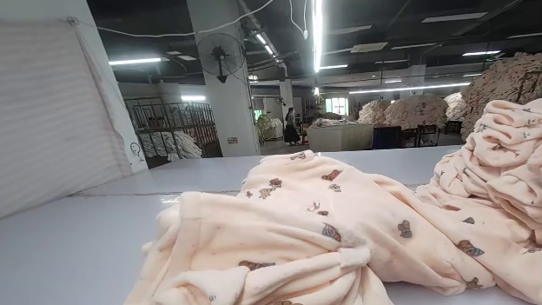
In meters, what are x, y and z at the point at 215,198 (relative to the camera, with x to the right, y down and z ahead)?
(-0.061, 0.067, 0.294)

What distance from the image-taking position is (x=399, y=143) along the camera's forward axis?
270.27 inches

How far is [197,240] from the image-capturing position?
27.5 cm

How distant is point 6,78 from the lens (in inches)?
53.79

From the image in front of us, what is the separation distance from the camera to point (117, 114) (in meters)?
2.04

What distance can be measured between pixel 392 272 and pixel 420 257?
0.194 feet

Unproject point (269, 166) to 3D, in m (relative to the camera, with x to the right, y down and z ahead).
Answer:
(-0.003, 0.039, 0.551)

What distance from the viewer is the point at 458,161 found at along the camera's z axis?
89.2 cm

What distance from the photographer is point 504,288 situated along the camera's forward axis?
39.8 centimetres

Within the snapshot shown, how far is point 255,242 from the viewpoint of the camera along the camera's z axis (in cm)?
28.3

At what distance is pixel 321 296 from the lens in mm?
238

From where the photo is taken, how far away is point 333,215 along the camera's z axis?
0.40m

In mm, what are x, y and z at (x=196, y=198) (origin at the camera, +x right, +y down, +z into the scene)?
(-79, 65, 286)
